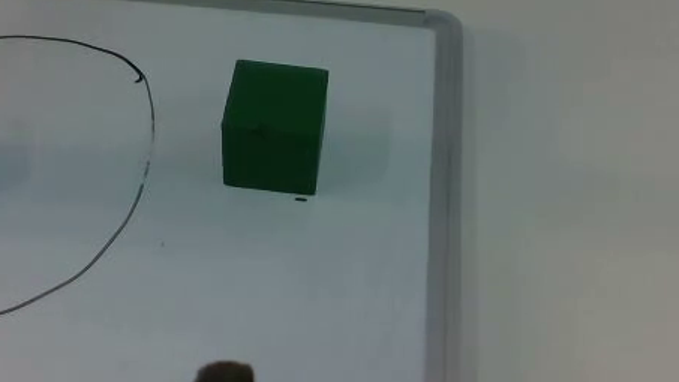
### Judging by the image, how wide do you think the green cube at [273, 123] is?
Probably around 5.0 cm.

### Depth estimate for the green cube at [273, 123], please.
The green cube at [273, 123] sits about 44.7 cm away.

